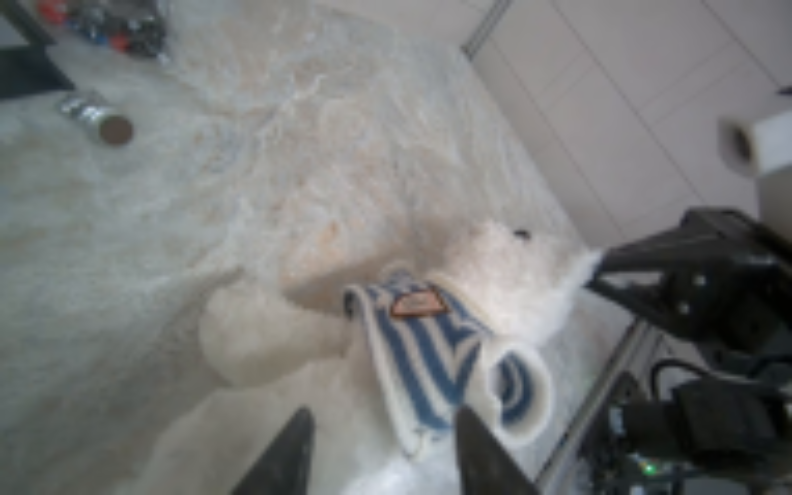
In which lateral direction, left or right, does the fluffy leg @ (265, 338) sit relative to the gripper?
left

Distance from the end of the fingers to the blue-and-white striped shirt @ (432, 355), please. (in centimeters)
6.1cm

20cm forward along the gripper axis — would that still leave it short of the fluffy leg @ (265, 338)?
no

